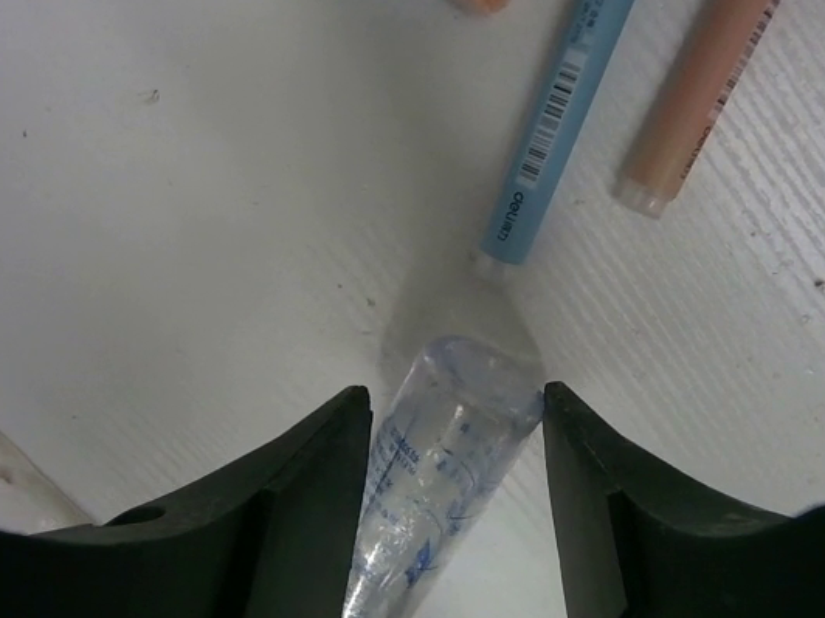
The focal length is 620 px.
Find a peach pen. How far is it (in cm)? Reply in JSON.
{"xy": [715, 75], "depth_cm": 12.1}
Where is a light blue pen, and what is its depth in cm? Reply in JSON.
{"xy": [576, 96], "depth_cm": 12.5}
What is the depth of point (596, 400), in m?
0.156
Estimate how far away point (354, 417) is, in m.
0.127
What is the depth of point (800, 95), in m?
0.127
